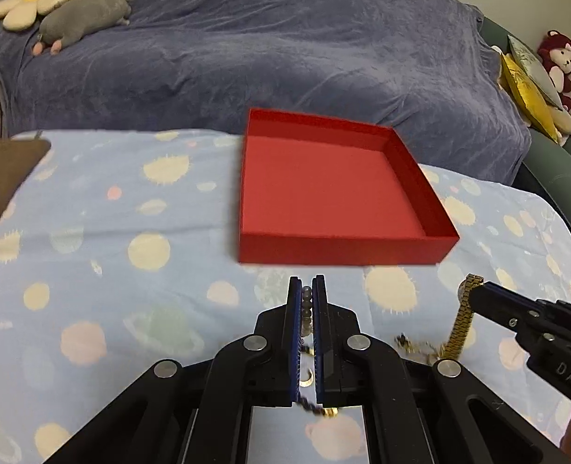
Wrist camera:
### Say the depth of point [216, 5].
34.0in.

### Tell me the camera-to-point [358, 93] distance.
30.4in.

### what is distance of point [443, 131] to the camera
33.4in.

